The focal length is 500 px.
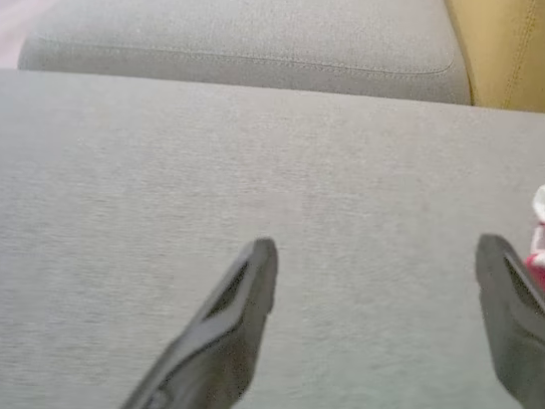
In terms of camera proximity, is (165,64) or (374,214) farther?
(165,64)

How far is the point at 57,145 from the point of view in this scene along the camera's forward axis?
1.139 ft

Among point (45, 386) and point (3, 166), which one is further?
point (3, 166)

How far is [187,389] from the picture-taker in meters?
0.081

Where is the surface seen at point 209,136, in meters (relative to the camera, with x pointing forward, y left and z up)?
(0.353, 0.042, 0.047)

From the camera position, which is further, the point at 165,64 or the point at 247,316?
the point at 165,64

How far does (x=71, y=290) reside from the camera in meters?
0.254

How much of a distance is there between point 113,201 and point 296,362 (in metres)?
0.143

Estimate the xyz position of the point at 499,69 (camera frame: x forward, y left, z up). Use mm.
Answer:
(529, -258, 153)

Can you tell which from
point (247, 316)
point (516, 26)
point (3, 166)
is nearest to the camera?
point (247, 316)

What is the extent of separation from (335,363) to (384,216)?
9.7 cm

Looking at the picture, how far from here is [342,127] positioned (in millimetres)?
362

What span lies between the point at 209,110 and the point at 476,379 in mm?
262

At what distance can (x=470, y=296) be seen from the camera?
9.49 inches

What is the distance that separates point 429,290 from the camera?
0.245 m

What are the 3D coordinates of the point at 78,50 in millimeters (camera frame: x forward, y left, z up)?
(617, 222, 179)

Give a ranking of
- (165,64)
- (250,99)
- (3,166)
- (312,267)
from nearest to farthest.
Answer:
1. (312,267)
2. (3,166)
3. (250,99)
4. (165,64)

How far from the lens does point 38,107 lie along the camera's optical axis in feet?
1.279

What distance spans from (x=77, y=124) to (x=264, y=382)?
0.238 metres

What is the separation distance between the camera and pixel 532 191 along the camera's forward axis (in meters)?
0.303

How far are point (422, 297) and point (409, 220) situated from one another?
2.16 inches

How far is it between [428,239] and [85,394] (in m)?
0.175

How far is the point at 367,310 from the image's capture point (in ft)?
0.781
